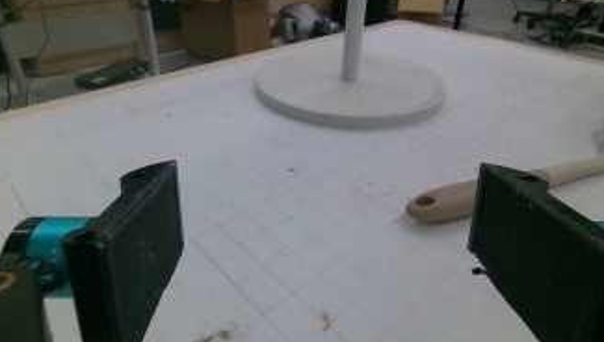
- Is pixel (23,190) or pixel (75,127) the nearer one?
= pixel (23,190)
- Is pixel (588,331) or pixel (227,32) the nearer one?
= pixel (588,331)
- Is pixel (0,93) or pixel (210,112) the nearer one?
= pixel (210,112)
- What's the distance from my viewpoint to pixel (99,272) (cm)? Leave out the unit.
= 6.4
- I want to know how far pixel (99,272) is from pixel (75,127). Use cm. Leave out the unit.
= 35.6
